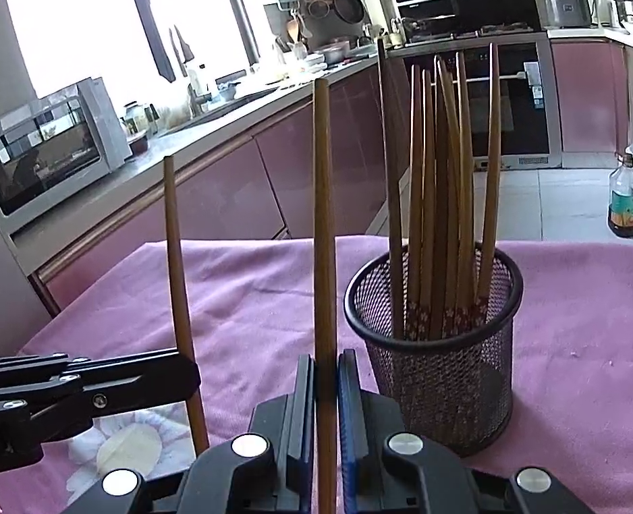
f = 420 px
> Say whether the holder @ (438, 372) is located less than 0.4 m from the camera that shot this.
yes
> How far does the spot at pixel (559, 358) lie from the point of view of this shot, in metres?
0.234
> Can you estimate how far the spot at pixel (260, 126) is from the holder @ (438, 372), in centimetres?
108.7
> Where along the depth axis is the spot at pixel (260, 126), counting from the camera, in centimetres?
114.7
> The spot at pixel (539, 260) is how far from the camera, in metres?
0.309
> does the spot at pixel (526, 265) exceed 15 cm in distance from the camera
yes
